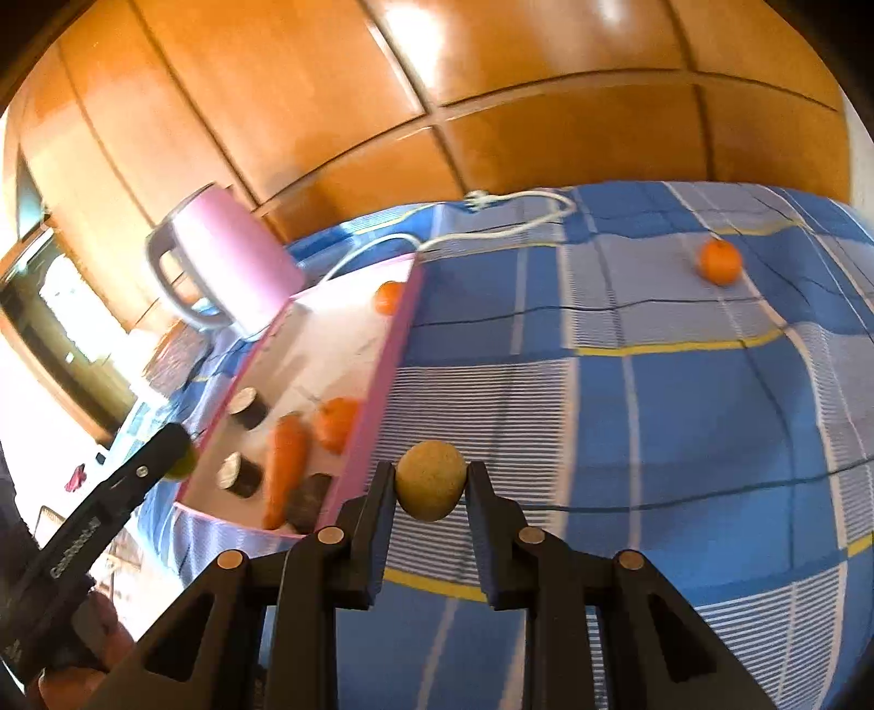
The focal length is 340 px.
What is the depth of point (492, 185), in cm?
43.2
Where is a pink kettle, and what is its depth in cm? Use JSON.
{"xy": [232, 257], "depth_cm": 38.1}
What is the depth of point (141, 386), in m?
0.466
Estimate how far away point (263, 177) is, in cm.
48.5
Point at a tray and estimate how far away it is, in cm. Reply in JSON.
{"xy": [329, 346], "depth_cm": 33.8}
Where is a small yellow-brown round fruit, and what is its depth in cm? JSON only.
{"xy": [432, 472], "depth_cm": 10.8}
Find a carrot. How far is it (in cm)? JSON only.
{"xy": [289, 437], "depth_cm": 22.7}
